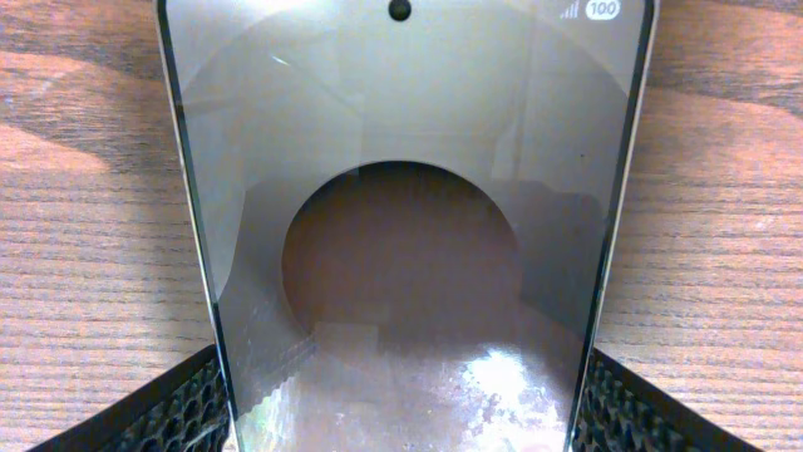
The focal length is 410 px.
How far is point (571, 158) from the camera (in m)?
0.071
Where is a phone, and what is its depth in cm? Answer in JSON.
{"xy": [405, 129], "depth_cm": 6.9}
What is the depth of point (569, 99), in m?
0.067
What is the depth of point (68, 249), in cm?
8.7
